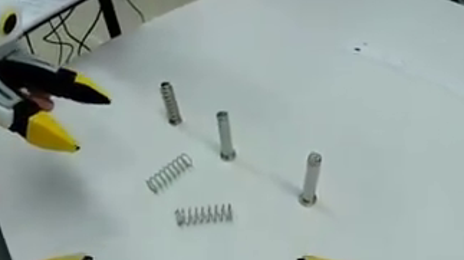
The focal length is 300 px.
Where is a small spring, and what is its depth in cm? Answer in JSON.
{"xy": [178, 165], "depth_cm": 33.5}
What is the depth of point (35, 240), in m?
0.284
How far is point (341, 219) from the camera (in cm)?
24.4
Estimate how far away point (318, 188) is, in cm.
27.5
